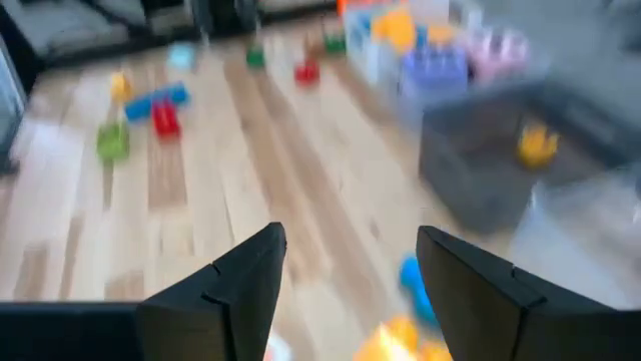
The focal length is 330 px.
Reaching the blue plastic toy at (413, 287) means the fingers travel 0.07 metres right, 0.14 metres down and 0.14 metres forward.
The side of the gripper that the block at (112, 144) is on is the left.
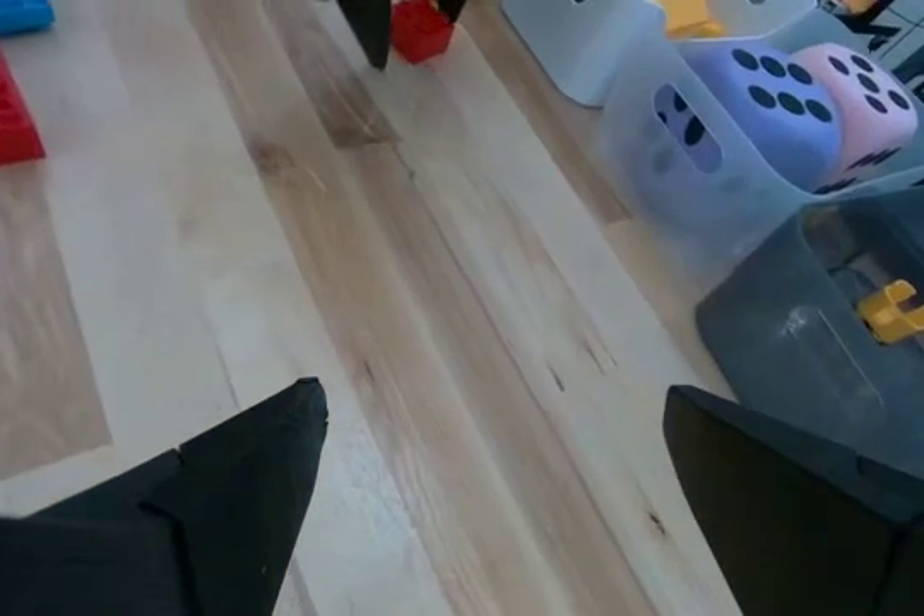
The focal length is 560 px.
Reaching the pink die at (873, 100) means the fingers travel 0.25 metres right, 0.06 metres up and 0.26 metres forward.
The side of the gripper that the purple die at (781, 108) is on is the right.
